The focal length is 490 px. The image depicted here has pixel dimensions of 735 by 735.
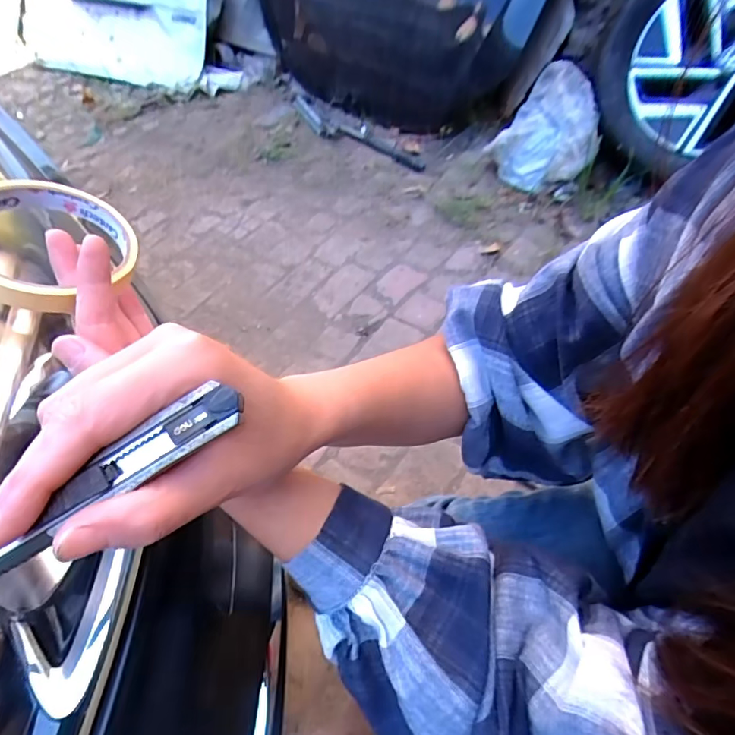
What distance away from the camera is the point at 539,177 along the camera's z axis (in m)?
1.430

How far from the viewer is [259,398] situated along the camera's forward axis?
208 millimetres

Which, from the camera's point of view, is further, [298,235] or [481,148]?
[481,148]

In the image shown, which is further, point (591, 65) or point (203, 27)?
point (203, 27)

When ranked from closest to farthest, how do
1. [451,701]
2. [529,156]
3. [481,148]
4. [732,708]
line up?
[732,708] → [451,701] → [529,156] → [481,148]

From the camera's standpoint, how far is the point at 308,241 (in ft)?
4.769

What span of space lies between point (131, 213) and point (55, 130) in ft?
2.430

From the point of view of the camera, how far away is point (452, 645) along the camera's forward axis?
0.273 meters

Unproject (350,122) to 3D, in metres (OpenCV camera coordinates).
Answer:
(-0.066, -0.948, 1.886)

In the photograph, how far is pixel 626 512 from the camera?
0.323m

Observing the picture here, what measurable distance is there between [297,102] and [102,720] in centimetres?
215.5

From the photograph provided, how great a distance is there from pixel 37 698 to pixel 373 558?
184 millimetres

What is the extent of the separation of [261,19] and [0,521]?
280.2 cm

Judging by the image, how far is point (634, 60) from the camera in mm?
1262

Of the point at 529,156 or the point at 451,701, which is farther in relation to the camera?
the point at 529,156

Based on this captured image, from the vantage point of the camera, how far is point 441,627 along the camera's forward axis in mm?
281

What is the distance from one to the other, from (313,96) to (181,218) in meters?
0.880

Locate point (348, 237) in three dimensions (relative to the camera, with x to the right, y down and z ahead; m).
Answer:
(-0.057, -0.386, 1.445)

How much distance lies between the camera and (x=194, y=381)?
0.181m

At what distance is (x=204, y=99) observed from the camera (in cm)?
214.8

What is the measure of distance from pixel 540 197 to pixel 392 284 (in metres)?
0.532

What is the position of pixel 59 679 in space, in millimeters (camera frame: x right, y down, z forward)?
(-162, 164, 257)

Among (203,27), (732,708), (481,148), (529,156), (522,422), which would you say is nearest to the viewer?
(732,708)
